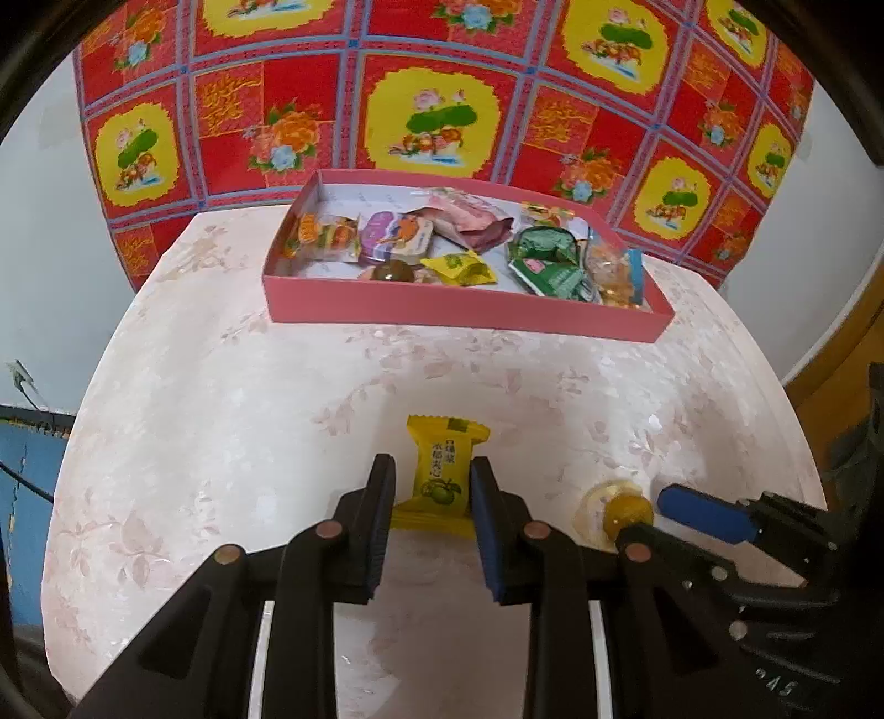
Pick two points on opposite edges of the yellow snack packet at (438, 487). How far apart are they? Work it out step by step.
Physical size ≈ 4.3 cm
Edges: (432, 530), (449, 417)
Size in pixels = √((449 − 432)² + (530 − 417)²) = 114 px
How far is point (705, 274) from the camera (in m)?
0.38
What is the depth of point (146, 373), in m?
0.14
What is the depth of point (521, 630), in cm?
10.5
